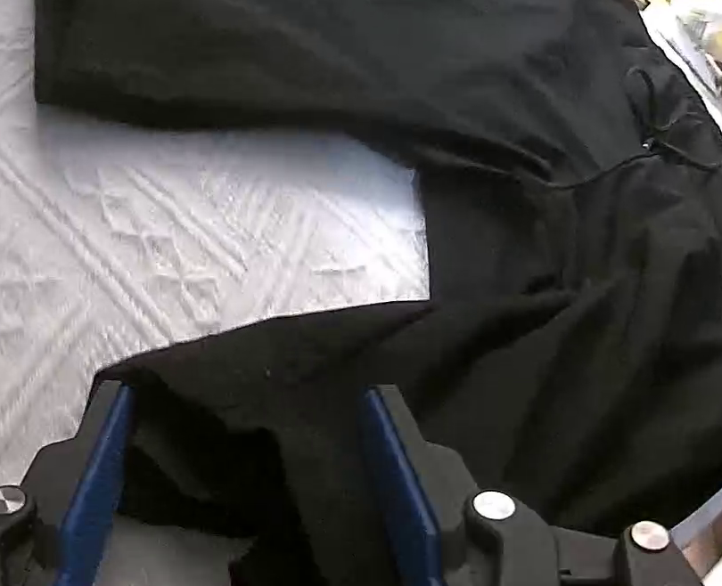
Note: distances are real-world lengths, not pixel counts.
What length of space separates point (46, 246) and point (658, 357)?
21.9cm

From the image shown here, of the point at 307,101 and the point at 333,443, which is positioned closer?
the point at 333,443

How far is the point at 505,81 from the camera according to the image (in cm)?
25.9

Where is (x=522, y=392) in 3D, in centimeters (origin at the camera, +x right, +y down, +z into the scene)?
(5.1, 3.1, 16.5)

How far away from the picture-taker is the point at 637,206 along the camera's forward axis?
254mm

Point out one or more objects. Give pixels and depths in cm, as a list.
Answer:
- white quilted bench (43,241): 13.5 cm

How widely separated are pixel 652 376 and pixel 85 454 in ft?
0.637

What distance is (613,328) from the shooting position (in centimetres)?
19.6

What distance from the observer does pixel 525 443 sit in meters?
0.161

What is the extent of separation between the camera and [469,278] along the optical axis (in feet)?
0.634

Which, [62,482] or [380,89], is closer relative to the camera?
[62,482]

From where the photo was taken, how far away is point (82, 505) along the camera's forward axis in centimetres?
7.3

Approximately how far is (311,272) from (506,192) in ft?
0.311

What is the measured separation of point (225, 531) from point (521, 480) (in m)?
0.088

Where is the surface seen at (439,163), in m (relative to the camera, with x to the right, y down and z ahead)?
(0.032, -0.050, 0.210)

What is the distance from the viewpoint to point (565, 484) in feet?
0.517

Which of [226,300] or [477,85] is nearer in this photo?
[226,300]

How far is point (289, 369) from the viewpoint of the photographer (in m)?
0.137
